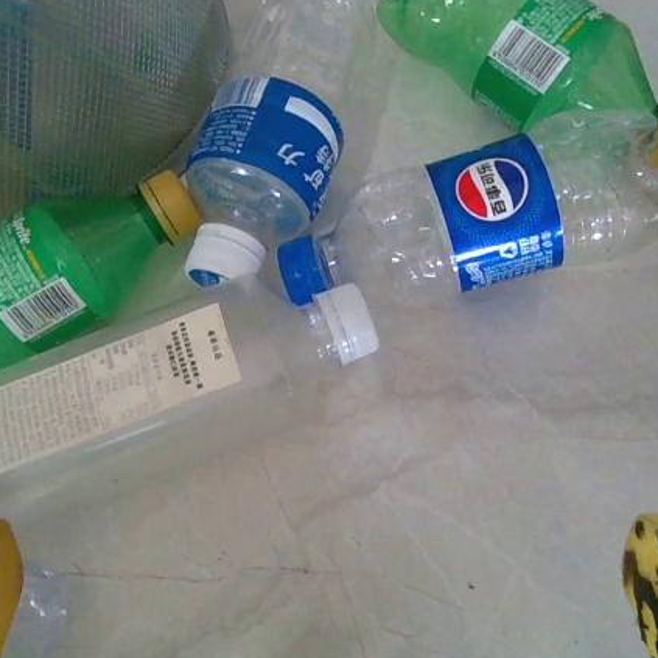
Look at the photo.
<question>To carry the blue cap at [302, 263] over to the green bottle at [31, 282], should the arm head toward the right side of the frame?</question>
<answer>No.</answer>
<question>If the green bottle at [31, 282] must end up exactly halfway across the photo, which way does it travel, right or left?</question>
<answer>Right.</answer>
